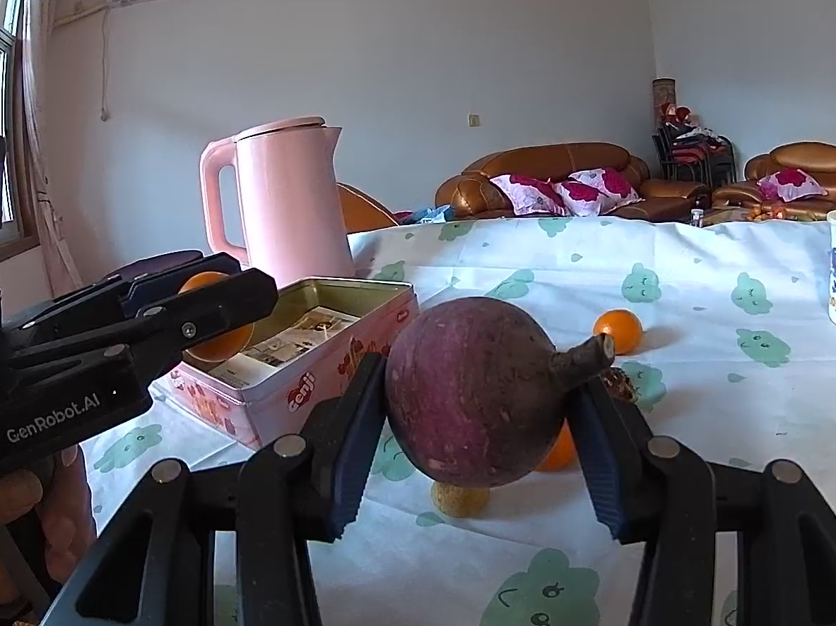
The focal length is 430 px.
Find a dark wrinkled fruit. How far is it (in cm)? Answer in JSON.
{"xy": [477, 383], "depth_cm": 9.3}
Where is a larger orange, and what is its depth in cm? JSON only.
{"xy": [622, 326], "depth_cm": 31.5}
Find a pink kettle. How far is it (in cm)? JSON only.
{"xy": [281, 160], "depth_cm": 46.9}
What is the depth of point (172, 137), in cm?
202.5
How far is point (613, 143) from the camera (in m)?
3.974
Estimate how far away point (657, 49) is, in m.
4.228
